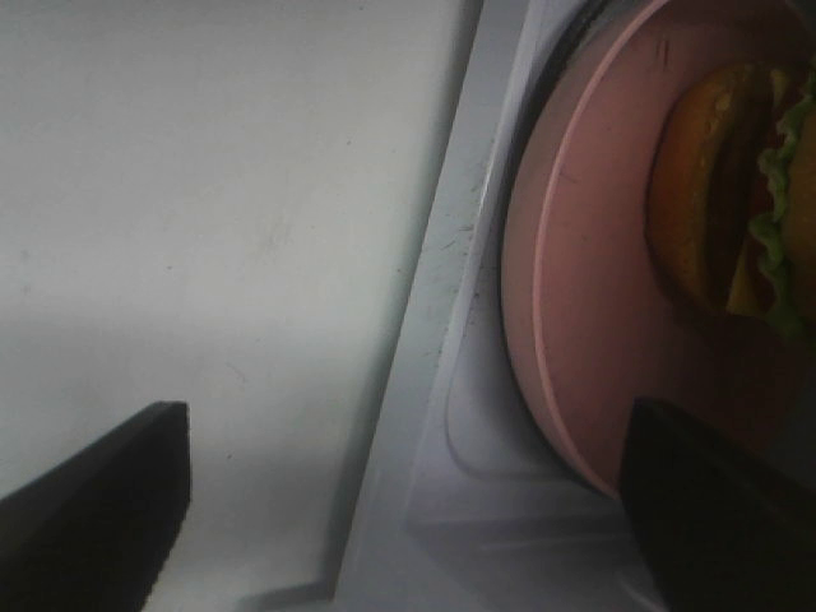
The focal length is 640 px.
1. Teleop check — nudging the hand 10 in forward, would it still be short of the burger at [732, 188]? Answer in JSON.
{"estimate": false}
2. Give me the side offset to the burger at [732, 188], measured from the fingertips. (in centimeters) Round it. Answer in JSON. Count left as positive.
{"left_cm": -14}
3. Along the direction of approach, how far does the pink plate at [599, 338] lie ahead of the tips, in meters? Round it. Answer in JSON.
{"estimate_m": 0.15}
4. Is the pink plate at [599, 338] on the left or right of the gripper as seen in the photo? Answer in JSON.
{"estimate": "right"}
